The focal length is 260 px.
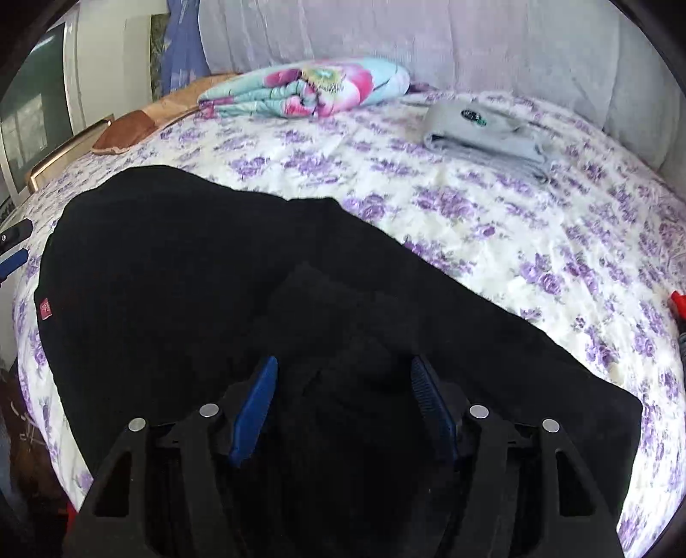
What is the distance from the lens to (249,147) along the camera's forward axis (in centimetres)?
29.8

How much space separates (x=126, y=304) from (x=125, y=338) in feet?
0.083

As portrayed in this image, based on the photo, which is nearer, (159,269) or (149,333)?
(149,333)

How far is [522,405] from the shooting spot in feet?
0.326

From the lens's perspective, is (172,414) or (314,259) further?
(314,259)

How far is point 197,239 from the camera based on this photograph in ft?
0.547

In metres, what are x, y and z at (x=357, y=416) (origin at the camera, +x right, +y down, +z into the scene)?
(0.005, 0.051, 0.102)

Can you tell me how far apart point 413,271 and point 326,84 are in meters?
0.429

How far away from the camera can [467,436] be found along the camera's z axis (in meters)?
0.063

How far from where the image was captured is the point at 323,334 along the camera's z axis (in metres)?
0.124

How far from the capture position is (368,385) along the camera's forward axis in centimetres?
11.0

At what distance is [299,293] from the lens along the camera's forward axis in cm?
13.9

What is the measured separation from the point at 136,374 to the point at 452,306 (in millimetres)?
178

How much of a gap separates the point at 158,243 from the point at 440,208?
244 mm

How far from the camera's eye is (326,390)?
10.7 cm

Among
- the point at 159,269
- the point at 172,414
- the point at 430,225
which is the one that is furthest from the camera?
the point at 430,225

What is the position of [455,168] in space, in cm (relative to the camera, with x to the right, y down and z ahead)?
(14.6, -16.5, 30.2)

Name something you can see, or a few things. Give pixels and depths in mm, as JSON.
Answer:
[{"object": "folded grey garment", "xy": [485, 133], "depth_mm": 332}]
